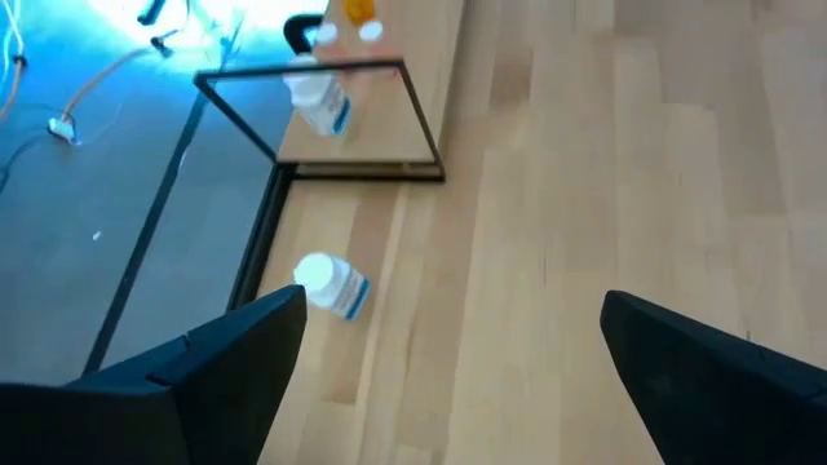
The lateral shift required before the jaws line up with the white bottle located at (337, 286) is 8.4 centimeters to the left.
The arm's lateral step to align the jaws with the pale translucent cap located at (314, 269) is 10.4 centimeters to the left.
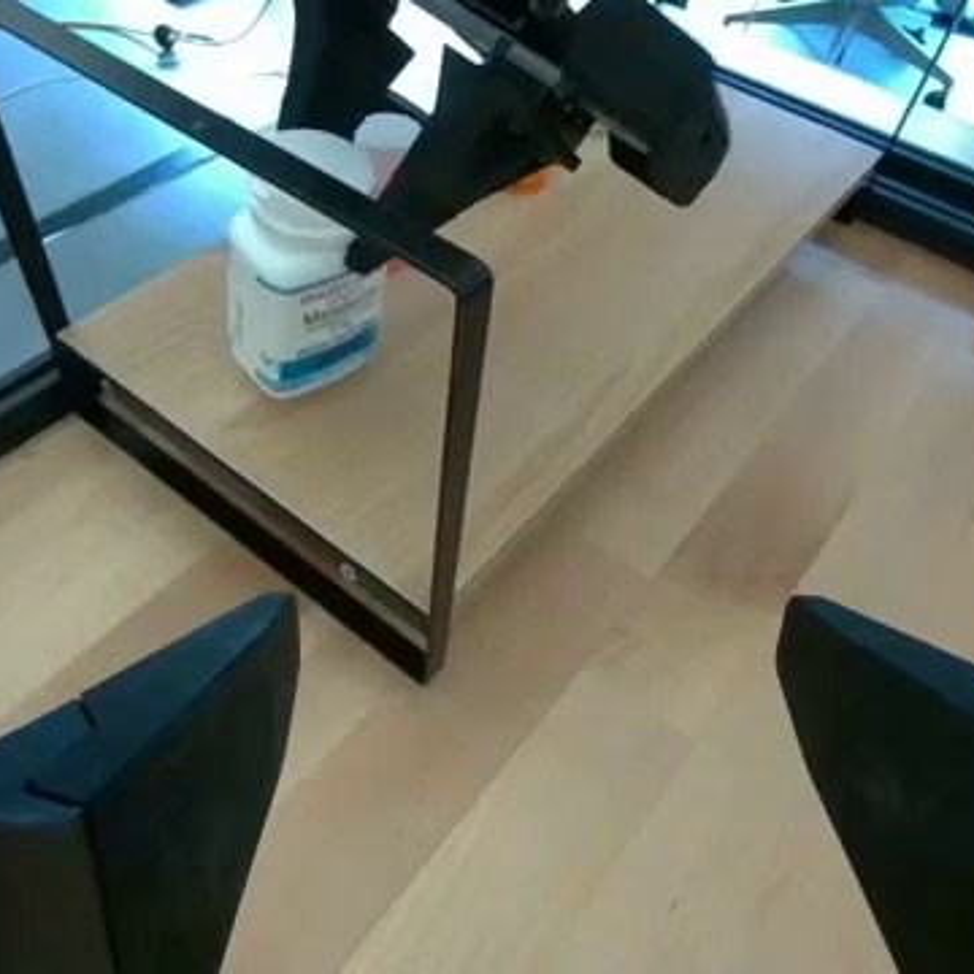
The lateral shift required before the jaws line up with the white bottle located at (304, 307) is 6.5 centimeters to the left.
